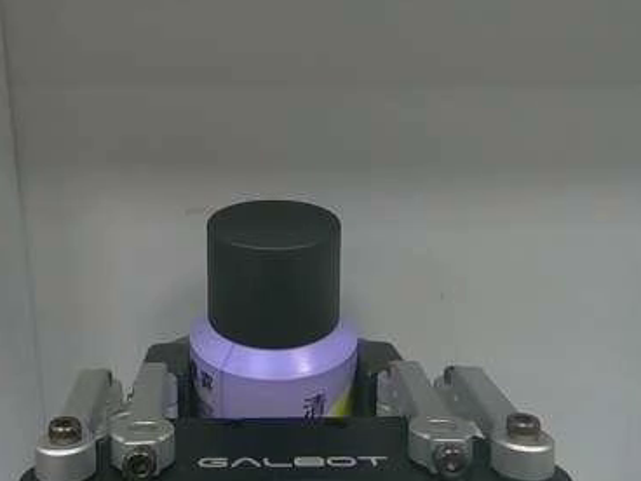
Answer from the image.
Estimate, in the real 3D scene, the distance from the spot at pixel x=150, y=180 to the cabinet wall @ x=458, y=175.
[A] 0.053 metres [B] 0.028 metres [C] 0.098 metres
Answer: [C] 0.098 metres
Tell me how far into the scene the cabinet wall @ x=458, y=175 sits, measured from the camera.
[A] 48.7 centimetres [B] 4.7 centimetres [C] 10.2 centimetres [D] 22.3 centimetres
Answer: [D] 22.3 centimetres
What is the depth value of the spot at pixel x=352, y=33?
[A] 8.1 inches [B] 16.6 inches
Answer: [A] 8.1 inches
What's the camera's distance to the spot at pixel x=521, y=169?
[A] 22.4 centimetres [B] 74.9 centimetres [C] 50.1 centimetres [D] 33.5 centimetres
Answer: [A] 22.4 centimetres
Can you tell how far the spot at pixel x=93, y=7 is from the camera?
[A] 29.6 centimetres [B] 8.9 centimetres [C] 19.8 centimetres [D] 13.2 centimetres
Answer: [C] 19.8 centimetres
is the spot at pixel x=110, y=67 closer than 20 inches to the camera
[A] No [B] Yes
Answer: [B] Yes
